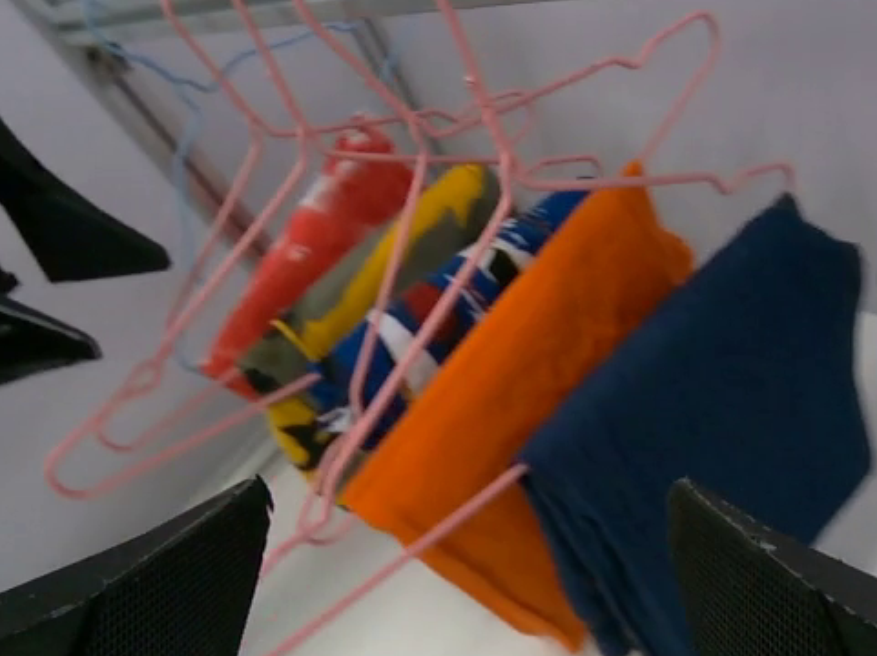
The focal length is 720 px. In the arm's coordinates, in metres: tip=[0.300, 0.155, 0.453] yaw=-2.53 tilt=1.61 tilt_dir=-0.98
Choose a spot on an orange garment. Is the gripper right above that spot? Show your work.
Orange garment: at (604, 270)
Going straight down, the gripper lands: below the picture
Error right in the picture ≈ 0.016 m
Error up in the picture ≈ 0.262 m
Picture right, in the arm's axes = (cos(yaw), sin(yaw)) = (cos(-2.53), sin(-2.53)) = (-0.819, -0.574)
Picture up, in the arm's axes = (-sin(yaw), cos(yaw)) = (0.574, -0.819)
Move = error right × picture right + error up × picture up = 0.016 × (-0.819, -0.574) + 0.262 × (0.574, -0.819) = (0.137, -0.224) m
Goal = tip + move = (0.300, 0.155) + (0.137, -0.224) = (0.437, -0.069) m
Distance to move = √(0.137² + (-0.224)²) = 0.263 m
Lined up (within 0.02 m)? 0.263 ≥ 0.02, so no
